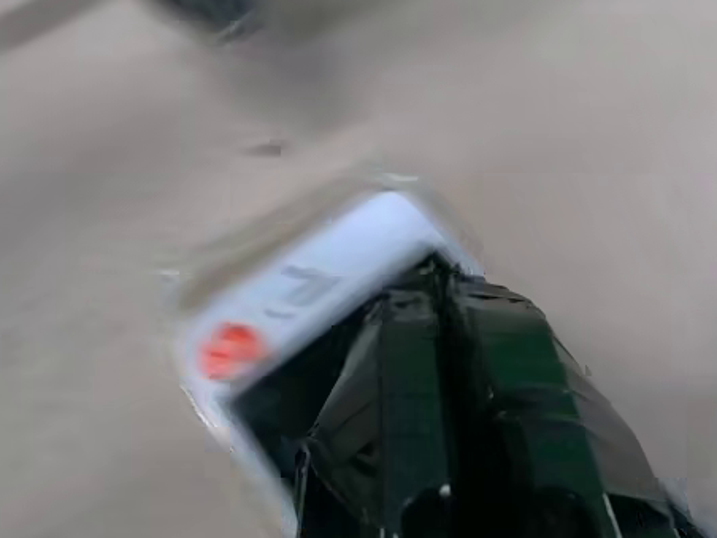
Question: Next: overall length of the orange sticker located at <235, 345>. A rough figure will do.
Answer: 13 mm.

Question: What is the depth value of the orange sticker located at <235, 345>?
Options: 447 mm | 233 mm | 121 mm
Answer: 121 mm

